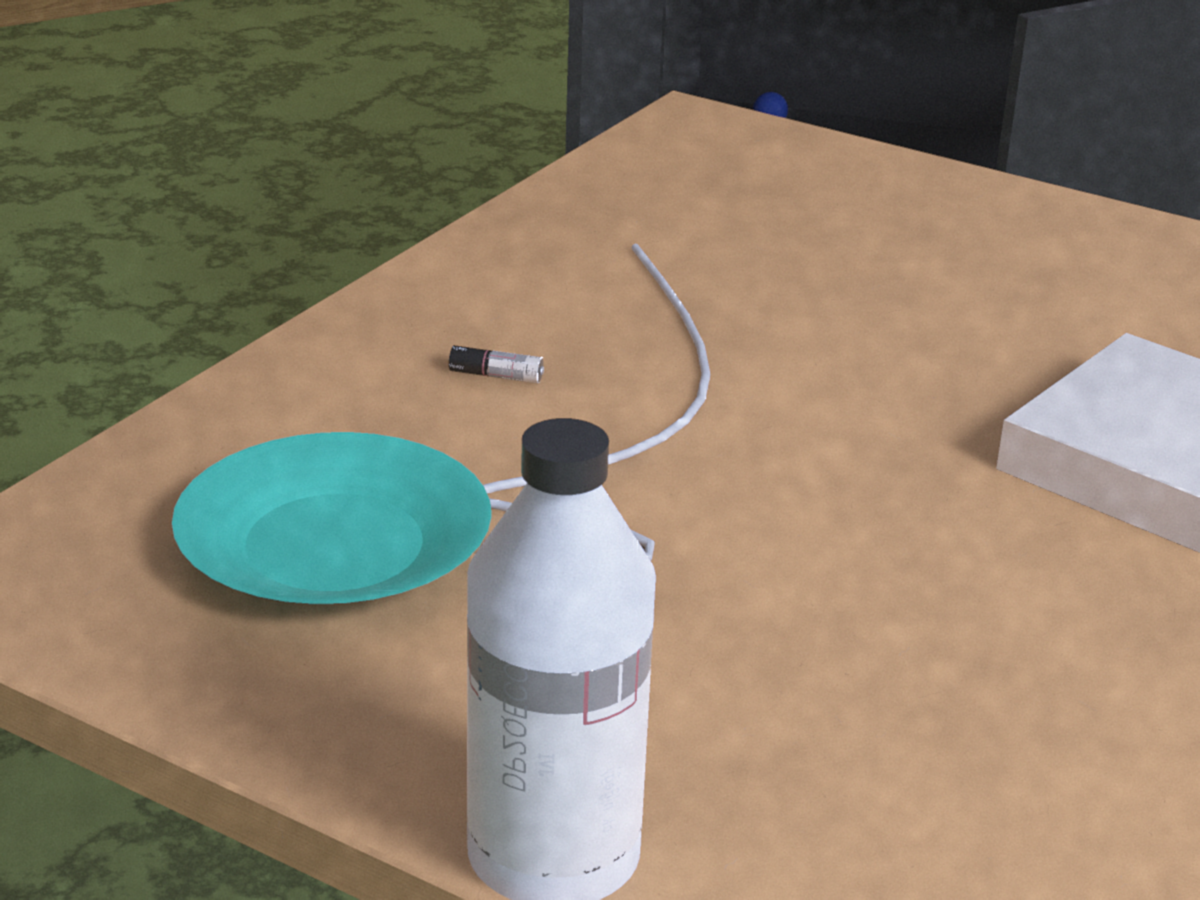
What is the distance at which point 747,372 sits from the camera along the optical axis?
1.12 m

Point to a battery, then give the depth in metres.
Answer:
[496, 364], 1.101 metres

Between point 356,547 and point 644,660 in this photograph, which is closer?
point 644,660

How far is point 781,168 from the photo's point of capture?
4.502ft

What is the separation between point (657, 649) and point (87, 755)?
24.8 centimetres

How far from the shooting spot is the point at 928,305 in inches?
47.36

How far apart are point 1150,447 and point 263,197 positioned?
2.76 meters

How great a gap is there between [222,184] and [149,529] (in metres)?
2.75

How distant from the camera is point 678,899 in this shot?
76.8 cm

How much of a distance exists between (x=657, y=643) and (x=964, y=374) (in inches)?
12.32

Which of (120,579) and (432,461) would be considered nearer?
(120,579)

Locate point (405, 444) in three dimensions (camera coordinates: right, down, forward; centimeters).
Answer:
(-9.6, -0.3, 100.8)

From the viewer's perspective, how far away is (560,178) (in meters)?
1.35

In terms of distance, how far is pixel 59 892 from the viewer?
2.10 meters

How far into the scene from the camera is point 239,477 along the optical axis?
3.234 feet

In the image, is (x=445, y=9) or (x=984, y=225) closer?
(x=984, y=225)

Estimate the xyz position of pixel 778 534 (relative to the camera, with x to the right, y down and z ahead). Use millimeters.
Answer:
(86, 41, 986)

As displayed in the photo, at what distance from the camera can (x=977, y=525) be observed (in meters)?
1.00
